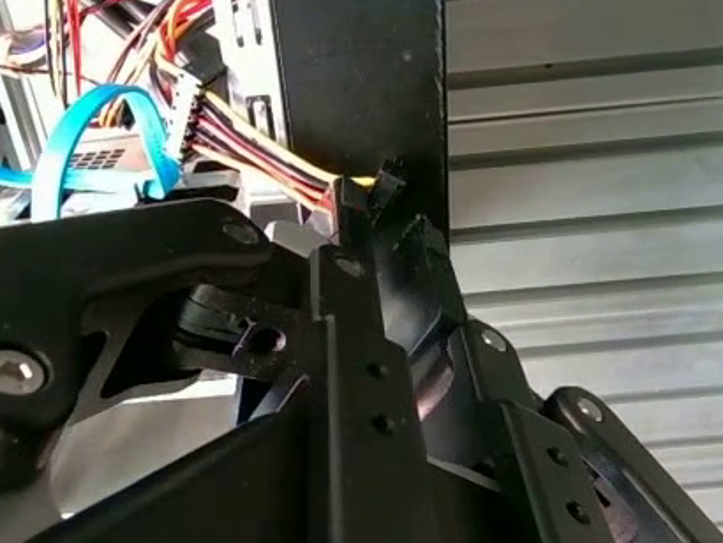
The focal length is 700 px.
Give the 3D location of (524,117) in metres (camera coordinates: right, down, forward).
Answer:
(0.078, -0.074, 0.339)

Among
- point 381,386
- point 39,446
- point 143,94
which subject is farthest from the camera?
point 143,94

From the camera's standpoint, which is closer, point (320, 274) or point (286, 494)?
point (286, 494)

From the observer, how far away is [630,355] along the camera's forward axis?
1.354 feet

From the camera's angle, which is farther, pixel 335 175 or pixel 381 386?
pixel 335 175

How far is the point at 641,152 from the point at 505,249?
8.1 centimetres

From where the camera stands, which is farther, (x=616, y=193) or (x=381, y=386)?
(x=616, y=193)

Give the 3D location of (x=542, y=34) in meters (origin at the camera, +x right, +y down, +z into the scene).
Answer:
(0.081, -0.107, 0.321)

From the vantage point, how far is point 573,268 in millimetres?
382

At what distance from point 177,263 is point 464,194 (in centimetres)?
27.2

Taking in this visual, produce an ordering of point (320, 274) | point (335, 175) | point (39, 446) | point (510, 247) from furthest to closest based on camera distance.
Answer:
point (510, 247), point (335, 175), point (320, 274), point (39, 446)

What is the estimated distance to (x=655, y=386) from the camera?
0.426 metres

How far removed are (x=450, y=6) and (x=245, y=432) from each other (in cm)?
27.3

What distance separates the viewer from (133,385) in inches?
4.03

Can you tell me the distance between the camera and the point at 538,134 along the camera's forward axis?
13.55 inches

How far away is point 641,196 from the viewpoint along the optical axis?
363 mm

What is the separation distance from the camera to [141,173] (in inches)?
9.74

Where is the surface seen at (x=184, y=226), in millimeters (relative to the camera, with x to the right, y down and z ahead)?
(-27, -7, 107)

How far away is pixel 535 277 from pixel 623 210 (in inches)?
2.21

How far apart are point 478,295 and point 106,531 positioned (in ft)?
1.110

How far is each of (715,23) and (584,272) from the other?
5.24 inches

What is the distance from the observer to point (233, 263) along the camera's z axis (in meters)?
0.108

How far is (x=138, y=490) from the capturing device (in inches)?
2.67
